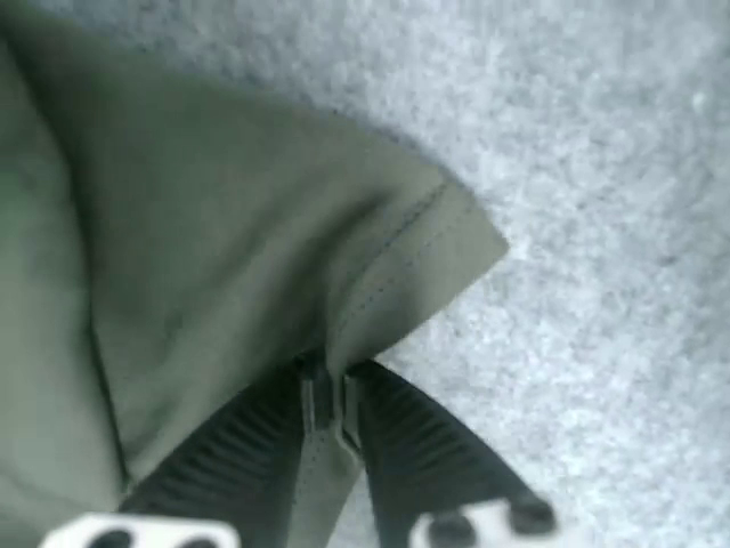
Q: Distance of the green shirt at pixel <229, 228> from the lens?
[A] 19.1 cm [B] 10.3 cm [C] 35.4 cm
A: [B]
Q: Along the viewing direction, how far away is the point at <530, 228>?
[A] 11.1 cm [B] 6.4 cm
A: [A]
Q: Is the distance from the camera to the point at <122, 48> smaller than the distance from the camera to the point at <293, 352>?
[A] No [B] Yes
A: [B]
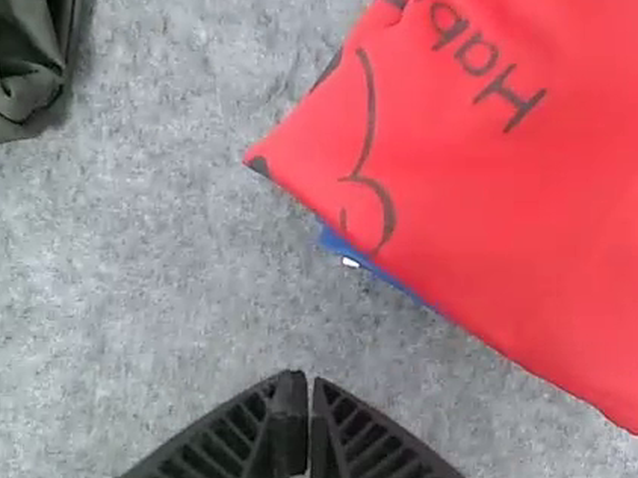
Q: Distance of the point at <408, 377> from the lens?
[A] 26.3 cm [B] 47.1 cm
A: [A]
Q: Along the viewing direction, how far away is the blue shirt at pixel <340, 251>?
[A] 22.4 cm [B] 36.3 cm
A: [A]
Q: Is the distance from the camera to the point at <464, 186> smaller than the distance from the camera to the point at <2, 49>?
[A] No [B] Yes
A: [B]
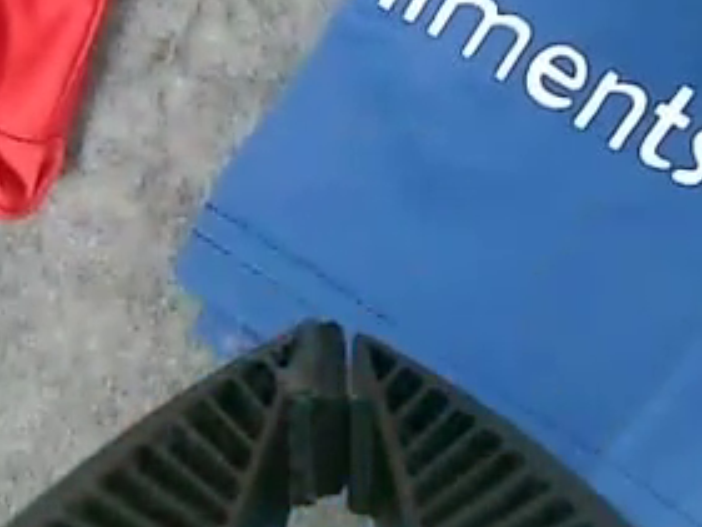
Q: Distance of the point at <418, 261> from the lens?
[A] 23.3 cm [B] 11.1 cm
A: [A]
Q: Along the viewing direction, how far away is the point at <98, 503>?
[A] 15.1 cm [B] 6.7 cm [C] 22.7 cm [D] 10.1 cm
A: [D]
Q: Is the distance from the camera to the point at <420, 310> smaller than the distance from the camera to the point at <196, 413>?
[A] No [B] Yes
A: [A]
